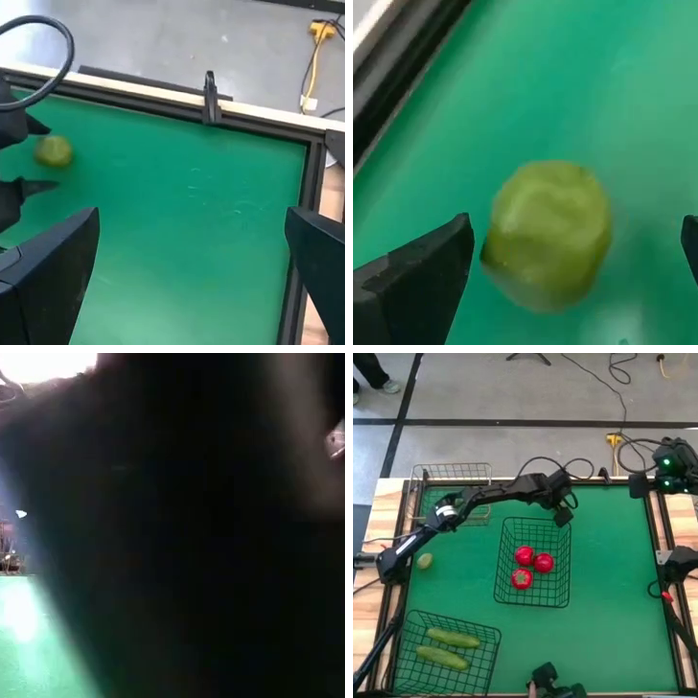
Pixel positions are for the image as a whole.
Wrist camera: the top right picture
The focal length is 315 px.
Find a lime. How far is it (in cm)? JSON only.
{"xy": [548, 234], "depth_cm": 10.1}
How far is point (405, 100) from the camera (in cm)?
14.9
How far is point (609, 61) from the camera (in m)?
0.150
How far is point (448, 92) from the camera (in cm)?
15.0
